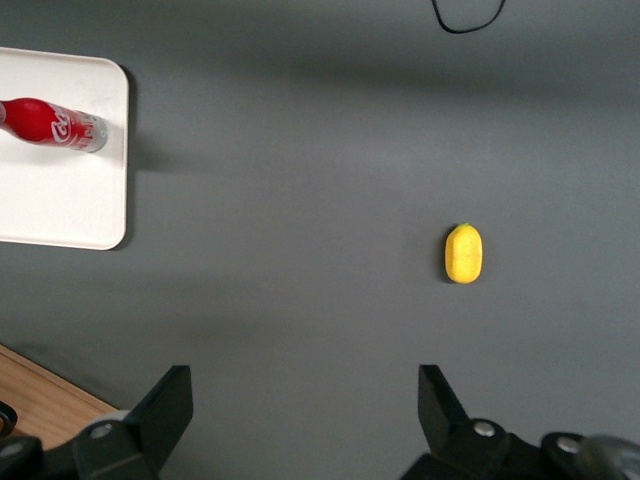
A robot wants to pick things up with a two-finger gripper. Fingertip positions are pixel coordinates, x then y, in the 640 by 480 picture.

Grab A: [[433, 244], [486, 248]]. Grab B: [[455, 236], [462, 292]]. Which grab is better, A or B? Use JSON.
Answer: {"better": "A", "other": "finger_hits_object"}

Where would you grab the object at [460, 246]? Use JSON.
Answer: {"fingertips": [[435, 250], [483, 255]]}

